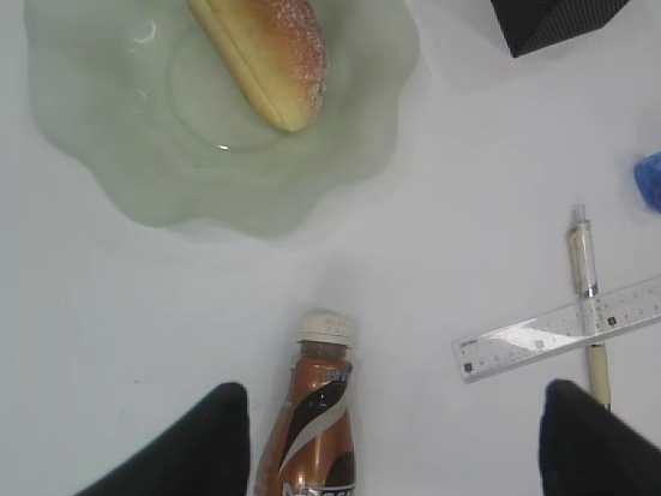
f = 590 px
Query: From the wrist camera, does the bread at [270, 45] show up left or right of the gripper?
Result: Left
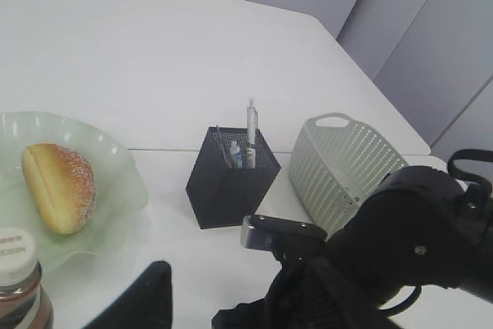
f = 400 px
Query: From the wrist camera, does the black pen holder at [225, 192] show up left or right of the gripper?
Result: Left
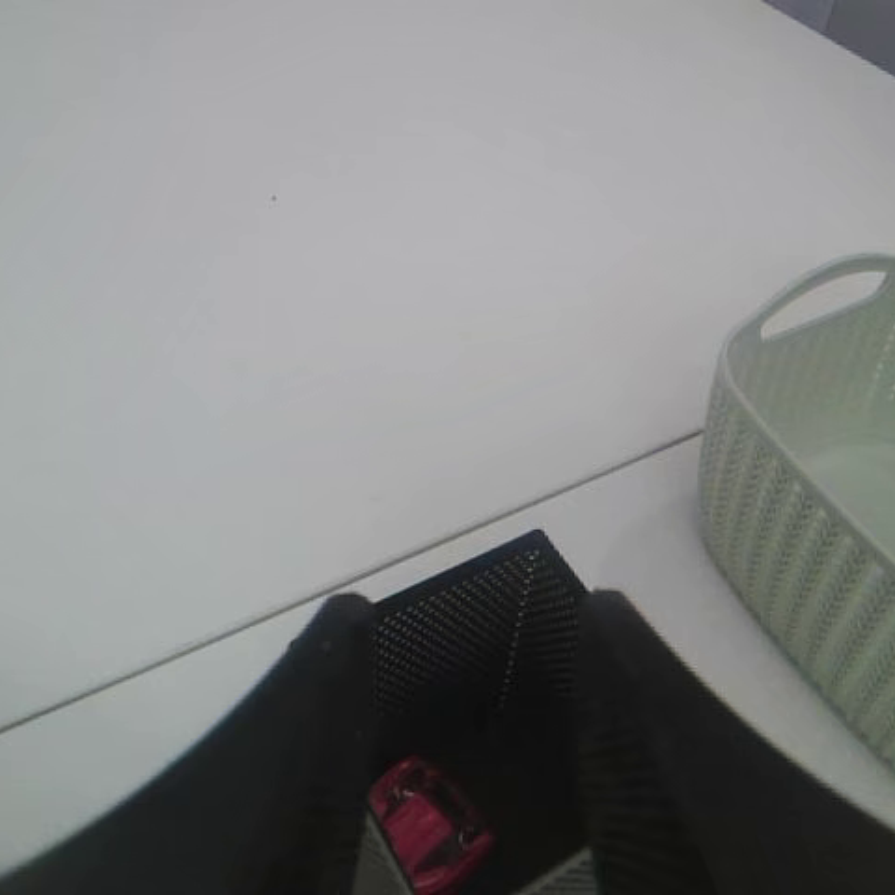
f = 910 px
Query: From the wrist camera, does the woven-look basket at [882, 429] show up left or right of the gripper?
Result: Right
